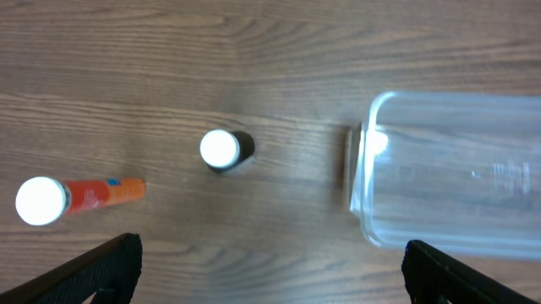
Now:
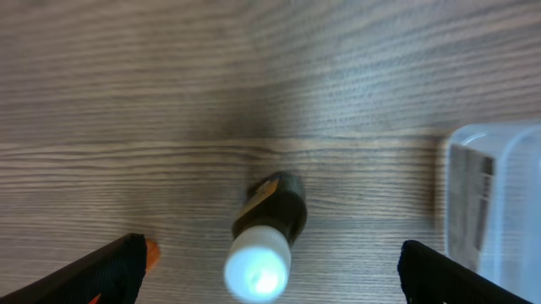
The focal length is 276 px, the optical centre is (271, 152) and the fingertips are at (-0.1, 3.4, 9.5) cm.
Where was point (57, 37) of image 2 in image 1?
[111, 31]
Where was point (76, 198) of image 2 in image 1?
[92, 140]
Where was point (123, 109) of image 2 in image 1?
[144, 83]
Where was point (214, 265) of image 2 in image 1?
[184, 203]
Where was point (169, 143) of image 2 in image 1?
[171, 109]
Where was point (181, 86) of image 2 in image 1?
[187, 74]
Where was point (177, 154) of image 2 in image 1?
[175, 117]
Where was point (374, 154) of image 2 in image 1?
[307, 134]
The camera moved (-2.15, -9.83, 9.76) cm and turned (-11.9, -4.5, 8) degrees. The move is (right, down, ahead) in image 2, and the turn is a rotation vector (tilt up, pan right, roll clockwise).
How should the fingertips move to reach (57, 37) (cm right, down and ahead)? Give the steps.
Same point in image 1: (111, 31)
Lens distortion: small
With the camera's turn undone = (111, 31) rotated by (11.9, 4.5, -8) degrees = (103, -12)
Shift in y = -12 - 37 = -49 px
Pixels from centre = -12 - 152 = -164 px
Depth = (focal length · move down - pixels from centre · move ahead) / shift = (276 · (-9.83) - (-164) · 9.76) / (-49) = (-2713.08 - (-1600.64)) / (-49) = -1112.44 / (-49) = 22.7 cm
Right of the camera ≈ -17.9 cm
Down from the camera ≈ -9.6 cm
From the fingertips = (right, down, depth) - fingertips = (-17.9, -9.6, 22.7) - (-0.1, 3.4, 9.5) = (-17.8, -13.0, 13.2) cm
If I closed now, would that point be between the fingertips? no
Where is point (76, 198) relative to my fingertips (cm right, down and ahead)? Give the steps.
Same point in image 1: (92, 140)
Lens distortion: small
With the camera's turn undone = (92, 140) rotated by (11.9, 4.5, -8) degrees = (114, 107)
Shift in y = 107 - 198 = -91 px
Pixels from centre = 107 - 152 = -45 px
Depth = (focal length · move down - pixels from centre · move ahead) / shift = (276 · (-9.83) - (-45) · 9.76) / (-91) = (-2713.08 - (-439.2)) / (-91) = -2273.88 / (-91) = 25.0 cm
Right of the camera ≈ -17.9 cm
Down from the camera ≈ 4.2 cm
From the fingertips = (right, down, depth) - fingertips = (-17.9, 4.2, 25.0) - (-0.1, 3.4, 9.5) = (-17.8, 0.8, 15.5) cm
If I closed now, would that point be between the fingertips? no
